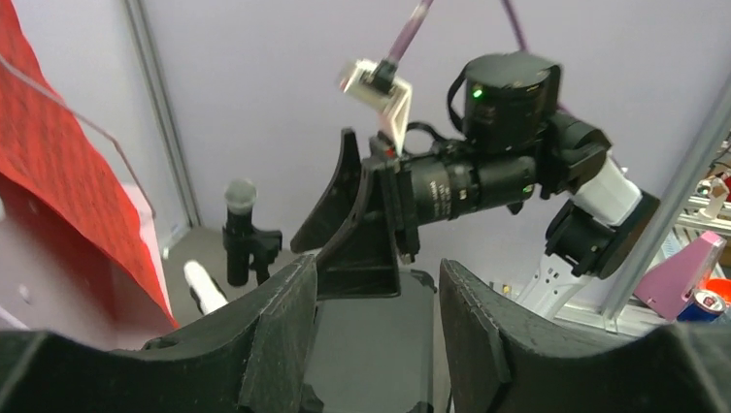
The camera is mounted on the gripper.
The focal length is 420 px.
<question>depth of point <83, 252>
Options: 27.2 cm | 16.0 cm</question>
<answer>27.2 cm</answer>
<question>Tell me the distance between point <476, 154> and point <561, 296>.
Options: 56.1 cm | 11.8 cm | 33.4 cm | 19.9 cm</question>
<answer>33.4 cm</answer>
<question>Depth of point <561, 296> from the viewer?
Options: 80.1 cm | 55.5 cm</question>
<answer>55.5 cm</answer>
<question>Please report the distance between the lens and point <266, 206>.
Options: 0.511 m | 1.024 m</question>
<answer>1.024 m</answer>
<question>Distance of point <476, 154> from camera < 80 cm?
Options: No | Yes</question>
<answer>Yes</answer>
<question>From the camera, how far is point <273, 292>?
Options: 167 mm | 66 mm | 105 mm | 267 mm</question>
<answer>105 mm</answer>
